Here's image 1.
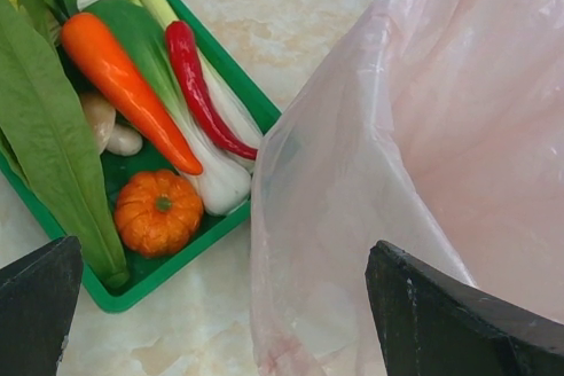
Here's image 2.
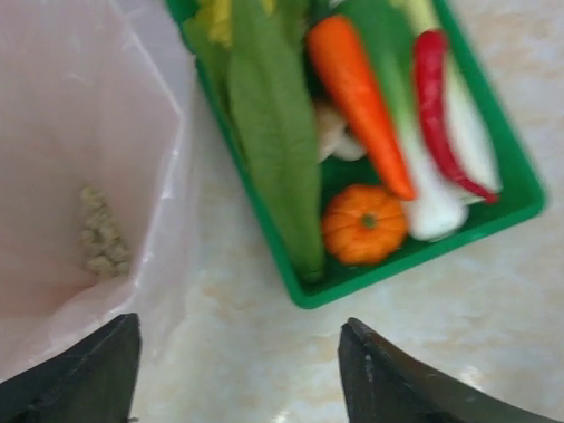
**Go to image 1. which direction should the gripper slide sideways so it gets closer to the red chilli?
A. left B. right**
A

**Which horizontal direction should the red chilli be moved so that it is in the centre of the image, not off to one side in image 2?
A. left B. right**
A

